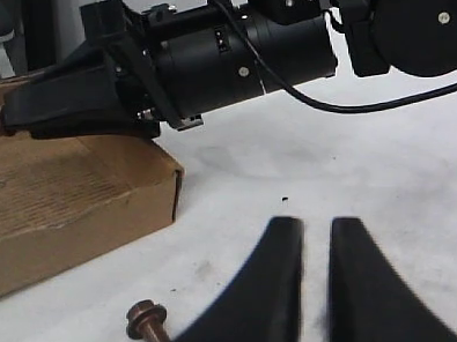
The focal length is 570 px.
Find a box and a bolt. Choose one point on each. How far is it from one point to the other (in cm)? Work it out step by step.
Box: pixel (31, 208), depth ≈ 35.3 cm
Bolt: pixel (147, 317), depth ≈ 27.9 cm
Offset across the image ≈ 10.0 cm
Depth offset = 35.3 - 27.9 = 7.4 cm
Distance = √(offset across the image² + depth offset²) = √(10.0² + 7.4²) = 12.4 cm
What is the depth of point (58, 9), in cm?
145.0
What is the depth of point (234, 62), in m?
0.316
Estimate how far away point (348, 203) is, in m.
0.395
